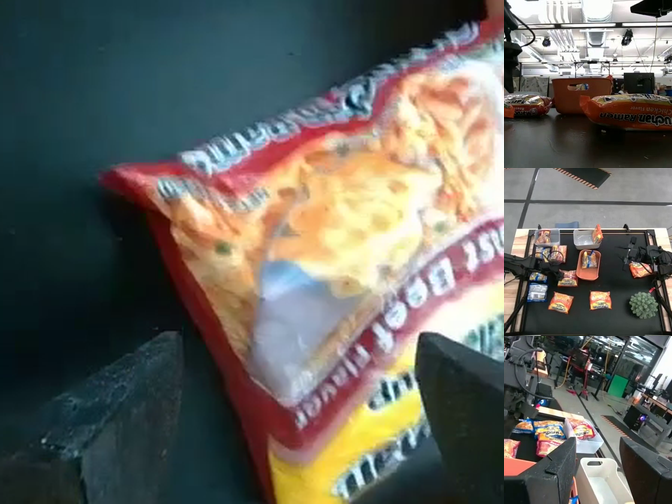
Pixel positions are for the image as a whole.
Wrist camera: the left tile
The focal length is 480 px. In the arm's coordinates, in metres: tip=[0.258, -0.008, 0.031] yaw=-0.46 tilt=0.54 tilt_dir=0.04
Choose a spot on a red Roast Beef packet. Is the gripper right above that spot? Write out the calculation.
Red Roast Beef packet: pixel (375, 279)
Going straight down, the gripper lands at: (301, 352)
Offset right in the image ≈ 0.014 m
Offset up in the image ≈ 0.016 m
Image right, in the arm's axes = (cos(yaw), sin(yaw)) = (cos(-0.46), sin(-0.46)) = (0.896, -0.444)
Image up, in the arm's axes = (-sin(yaw), cos(yaw)) = (0.444, 0.896)
Move = offset right · image right + offset up · image up = 0.014 · (0.896, -0.444) + 0.016 · (0.444, 0.896) = (0.020, 0.008) m
New position = tip + move = (0.258, -0.008) + (0.020, 0.008) = (0.278, 0.000) m
Length of the move = √(0.020² + 0.008²) = 0.022 m
Lined up (within 0.02 m)? 0.022 ≥ 0.02, so no
